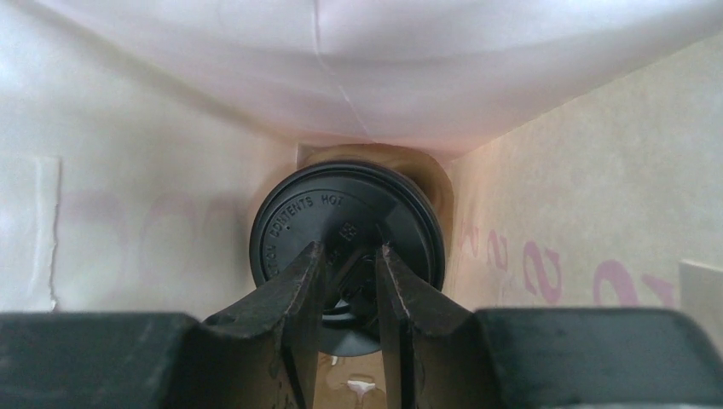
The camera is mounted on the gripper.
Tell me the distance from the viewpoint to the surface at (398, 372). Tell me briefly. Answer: The camera is 0.080 metres from the surface at (398, 372).
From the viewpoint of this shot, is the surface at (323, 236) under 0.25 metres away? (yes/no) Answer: yes
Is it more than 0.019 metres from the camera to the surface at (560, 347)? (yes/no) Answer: yes
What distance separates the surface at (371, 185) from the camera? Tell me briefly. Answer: Its depth is about 0.157 metres.
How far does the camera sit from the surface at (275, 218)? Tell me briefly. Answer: 0.169 metres, roughly.
